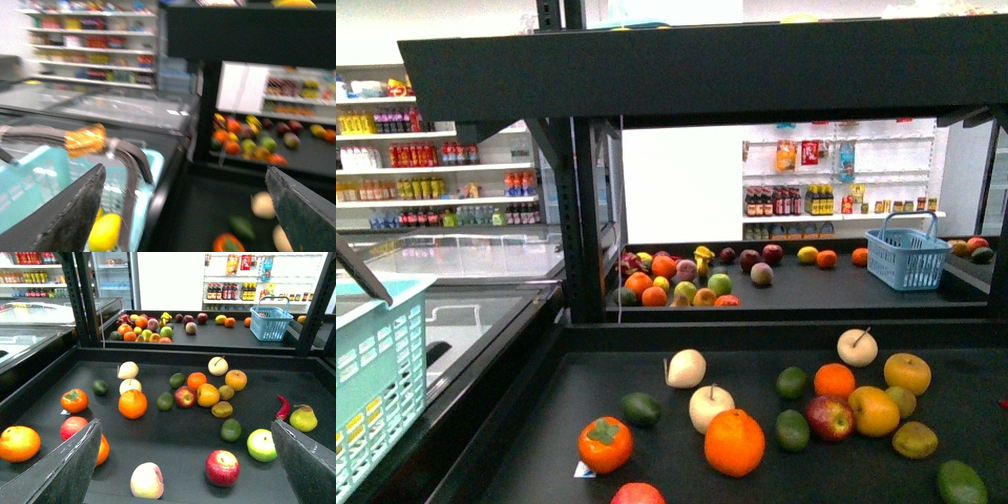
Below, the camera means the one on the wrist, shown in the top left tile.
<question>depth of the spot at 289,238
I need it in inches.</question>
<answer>About 3.4 in from the camera.</answer>
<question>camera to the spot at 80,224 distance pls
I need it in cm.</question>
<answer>7.8 cm.</answer>
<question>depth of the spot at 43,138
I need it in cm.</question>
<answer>Its depth is about 25.0 cm.</answer>
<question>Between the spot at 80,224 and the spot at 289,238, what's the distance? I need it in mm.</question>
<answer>Somewhere around 84 mm.</answer>
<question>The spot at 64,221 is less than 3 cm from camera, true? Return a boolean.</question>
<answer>false</answer>
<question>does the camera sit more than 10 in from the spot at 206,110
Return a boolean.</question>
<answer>true</answer>
